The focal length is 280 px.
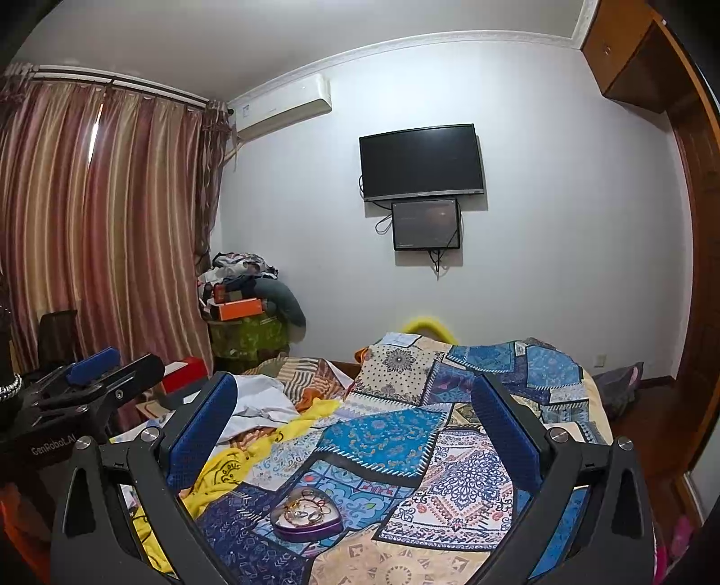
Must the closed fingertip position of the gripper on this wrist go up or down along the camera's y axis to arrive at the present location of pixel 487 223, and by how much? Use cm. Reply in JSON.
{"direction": "up", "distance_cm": 46.9}

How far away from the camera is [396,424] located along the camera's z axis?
57.9cm

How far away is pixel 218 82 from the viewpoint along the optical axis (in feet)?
5.308

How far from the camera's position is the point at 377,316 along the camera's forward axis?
1.821 metres

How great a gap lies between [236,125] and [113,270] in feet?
5.017

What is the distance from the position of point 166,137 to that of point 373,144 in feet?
5.298

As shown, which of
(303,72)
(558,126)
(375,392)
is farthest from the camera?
(303,72)

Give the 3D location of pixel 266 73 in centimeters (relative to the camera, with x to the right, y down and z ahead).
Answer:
(-68.8, -183.6, 164.0)

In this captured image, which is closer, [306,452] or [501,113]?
[306,452]

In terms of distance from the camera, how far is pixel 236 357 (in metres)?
1.747

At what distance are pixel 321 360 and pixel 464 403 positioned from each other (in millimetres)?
792

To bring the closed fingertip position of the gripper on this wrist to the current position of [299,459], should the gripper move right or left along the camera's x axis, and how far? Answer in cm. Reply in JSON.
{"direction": "left", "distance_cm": 10.5}

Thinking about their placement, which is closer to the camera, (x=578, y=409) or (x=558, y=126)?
(x=578, y=409)

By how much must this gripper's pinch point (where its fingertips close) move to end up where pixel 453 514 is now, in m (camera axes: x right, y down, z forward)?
(0.139, 0.257, 0.144)

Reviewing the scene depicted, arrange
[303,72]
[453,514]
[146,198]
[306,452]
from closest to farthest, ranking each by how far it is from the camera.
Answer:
[453,514] → [306,452] → [146,198] → [303,72]

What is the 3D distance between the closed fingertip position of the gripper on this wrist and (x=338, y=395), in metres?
1.130

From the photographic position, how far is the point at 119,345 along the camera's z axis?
125.8 centimetres

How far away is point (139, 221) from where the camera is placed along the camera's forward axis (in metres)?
1.456

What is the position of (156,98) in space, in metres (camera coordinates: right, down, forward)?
(-1.553, -1.594, 1.360)

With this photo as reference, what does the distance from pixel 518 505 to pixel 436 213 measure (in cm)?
148.0

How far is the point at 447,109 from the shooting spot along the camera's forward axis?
1386 mm

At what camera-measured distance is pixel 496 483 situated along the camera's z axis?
0.312 metres

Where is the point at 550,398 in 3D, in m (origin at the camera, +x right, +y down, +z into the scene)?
(0.570, 0.286, 0.606)

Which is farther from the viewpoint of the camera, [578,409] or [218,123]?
[218,123]

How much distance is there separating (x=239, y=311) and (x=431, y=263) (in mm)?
1226

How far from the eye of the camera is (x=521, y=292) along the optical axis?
1.427 metres

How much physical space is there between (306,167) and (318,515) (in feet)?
6.588
